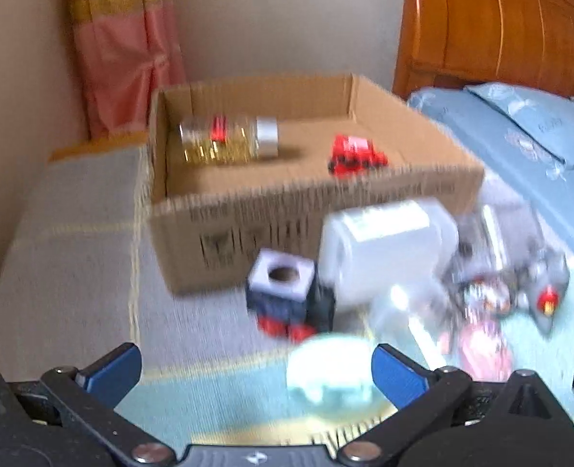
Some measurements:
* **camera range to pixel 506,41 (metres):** 0.942
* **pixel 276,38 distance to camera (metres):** 0.992
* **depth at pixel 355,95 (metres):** 0.434
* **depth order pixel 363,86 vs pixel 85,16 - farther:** pixel 85,16
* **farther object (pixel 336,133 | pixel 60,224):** pixel 336,133
